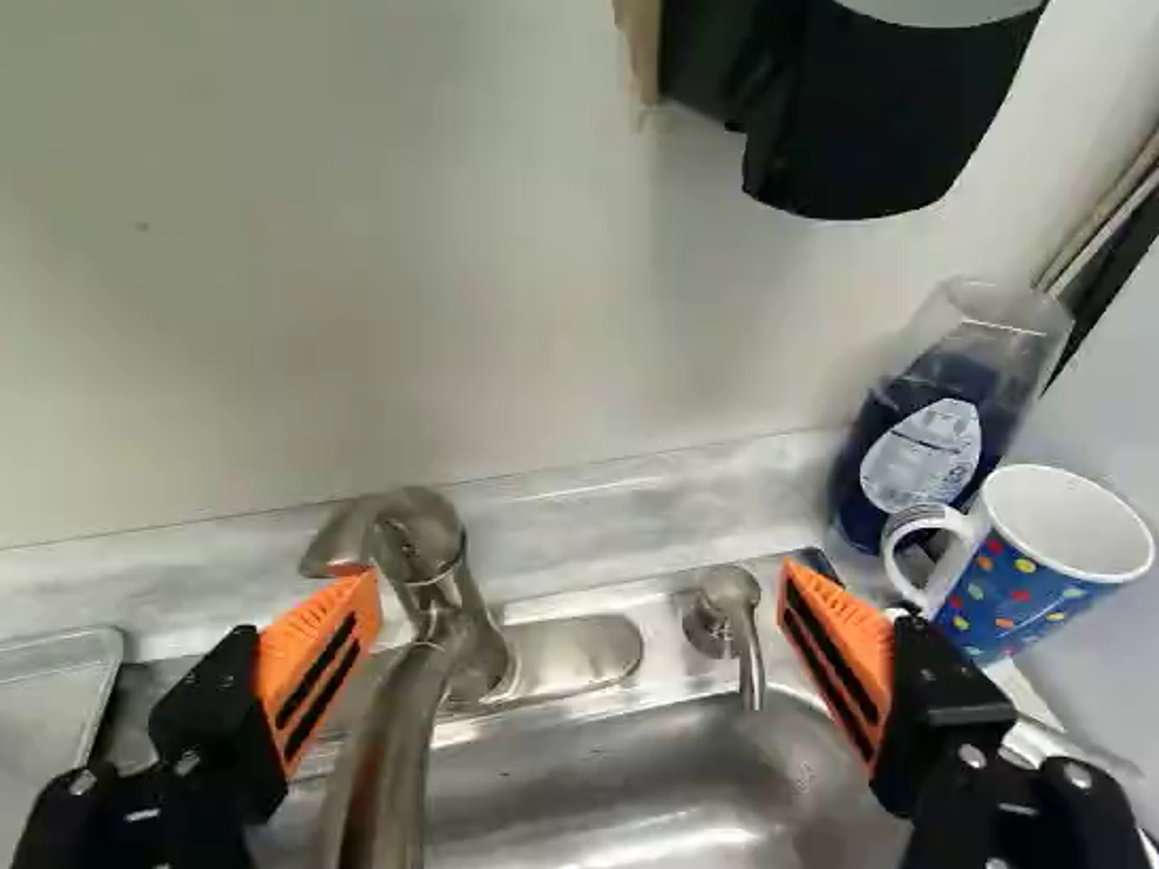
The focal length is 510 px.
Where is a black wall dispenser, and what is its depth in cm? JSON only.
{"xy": [863, 51], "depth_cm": 15.3}
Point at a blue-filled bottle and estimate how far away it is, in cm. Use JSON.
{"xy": [939, 418], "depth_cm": 31.5}
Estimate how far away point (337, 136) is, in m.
0.219
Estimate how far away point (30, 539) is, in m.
0.342
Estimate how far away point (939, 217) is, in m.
0.301
